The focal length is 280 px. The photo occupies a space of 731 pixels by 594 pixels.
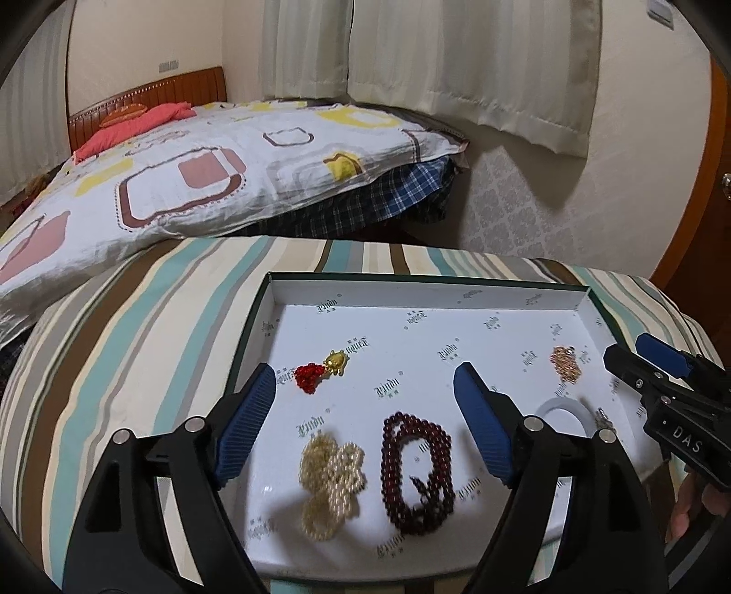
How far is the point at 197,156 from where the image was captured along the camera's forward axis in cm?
47.0

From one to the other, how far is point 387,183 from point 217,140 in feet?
1.47

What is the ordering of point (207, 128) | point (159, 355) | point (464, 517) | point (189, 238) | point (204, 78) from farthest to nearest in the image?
point (204, 78) → point (207, 128) → point (189, 238) → point (159, 355) → point (464, 517)

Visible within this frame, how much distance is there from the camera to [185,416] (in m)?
0.16

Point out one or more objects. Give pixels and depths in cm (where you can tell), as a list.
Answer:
- patterned quilt [182,173]: 42.4 cm
- pearl strand [331,479]
- dark red bead bracelet [418,470]
- shallow white-lined box lid [429,292]: 24.0 cm

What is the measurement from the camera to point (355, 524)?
120mm

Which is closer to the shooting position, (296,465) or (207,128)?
(296,465)

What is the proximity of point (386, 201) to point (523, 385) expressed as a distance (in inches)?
23.48

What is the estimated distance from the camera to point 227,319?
229 millimetres

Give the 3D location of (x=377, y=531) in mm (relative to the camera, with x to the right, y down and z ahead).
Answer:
(7, 134, 117)

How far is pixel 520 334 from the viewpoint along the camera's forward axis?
0.23m

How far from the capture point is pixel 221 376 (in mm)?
186

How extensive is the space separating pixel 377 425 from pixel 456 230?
3.092 feet

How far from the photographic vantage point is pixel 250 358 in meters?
0.18

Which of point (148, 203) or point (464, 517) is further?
point (148, 203)

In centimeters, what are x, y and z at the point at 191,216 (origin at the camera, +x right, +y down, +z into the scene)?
(-28.0, -12.6, 38.0)

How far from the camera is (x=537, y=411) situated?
0.575 ft

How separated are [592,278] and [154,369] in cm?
57.9
